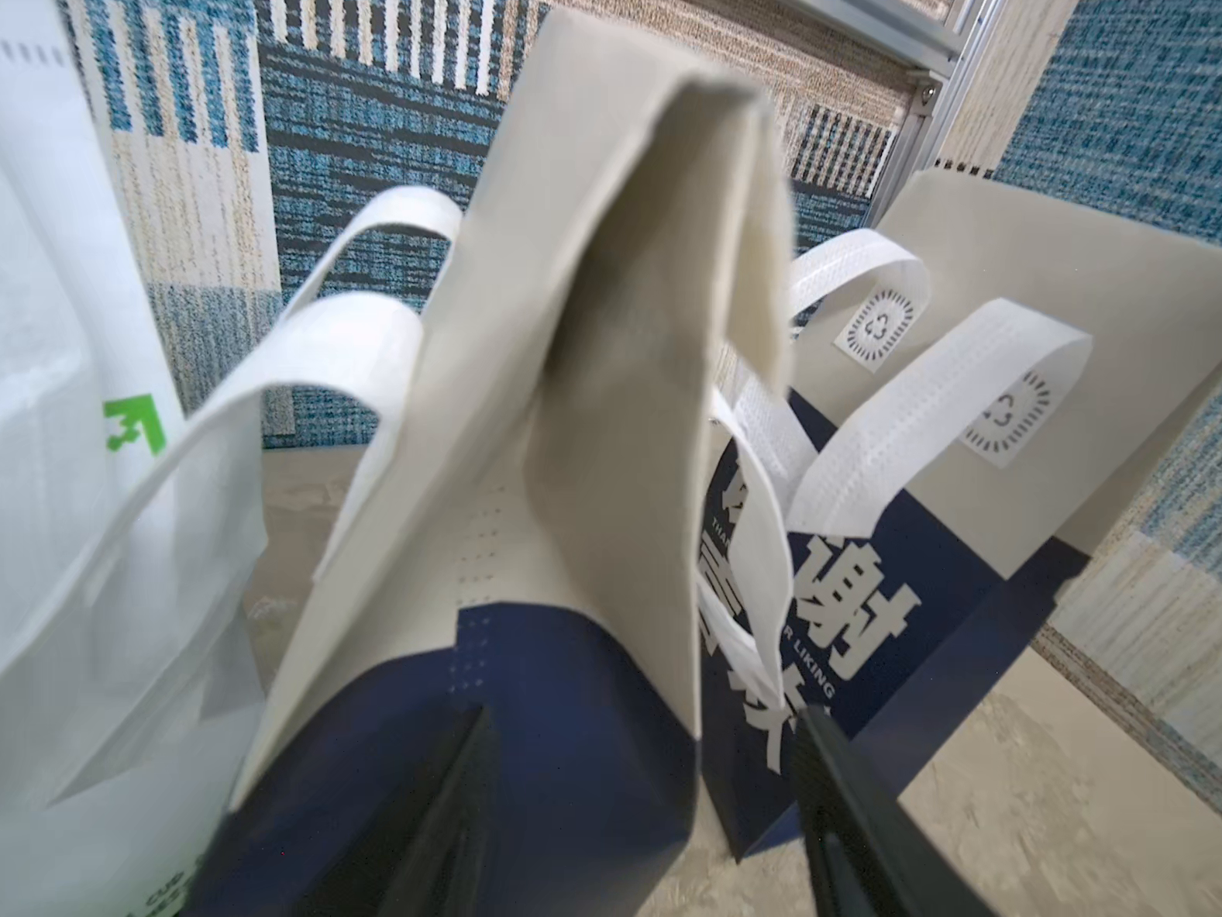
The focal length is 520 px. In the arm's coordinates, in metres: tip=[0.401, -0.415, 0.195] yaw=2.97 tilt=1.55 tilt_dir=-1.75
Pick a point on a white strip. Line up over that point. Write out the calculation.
White strip: pixel (925, 408)
Going straight down, the gripper lands: below the image
Gap right in the image ≈ 0.068 m
Gap up in the image ≈ 0.071 m
Image right, in the arm's axes = (cos(yaw), sin(yaw)) = (cos(2.97), sin(2.97)) = (-0.985, 0.171)
Image up, in the arm's axes = (-sin(yaw), cos(yaw)) = (-0.171, -0.985)
Move = gap right × image right + gap up × image up = 0.068 × (-0.985, 0.171) + 0.071 × (-0.171, -0.985) = (-0.079, -0.058) m
New position = tip + move = (0.401, -0.415) + (-0.079, -0.058) = (0.322, -0.473) m
Length of the move = √((-0.079)² + (-0.058)²) = 0.098 m
Lined up to begin with (within 0.02 m)? 0.098 ≥ 0.02, so no
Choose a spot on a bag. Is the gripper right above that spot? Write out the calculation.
Bag: pixel (941, 508)
Going straight down, the gripper lands: below the image
Gap right in the image ≈ 0.104 m
Gap up in the image ≈ 0.090 m
Image right, in the arm's axes = (cos(yaw), sin(yaw)) = (cos(2.97), sin(2.97)) = (-0.985, 0.171)
Image up, in the arm's axes = (-sin(yaw), cos(yaw)) = (-0.171, -0.985)
Move = gap right × image right + gap up × image up = 0.104 × (-0.985, 0.171) + 0.090 × (-0.171, -0.985) = (-0.118, -0.071) m
New position = tip + move = (0.401, -0.415) + (-0.118, -0.071) = (0.283, -0.486) m
Length of the move = √((-0.118)² + (-0.071)²) = 0.138 m
Lined up (within 0.02 m)? 0.138 ≥ 0.02, so no
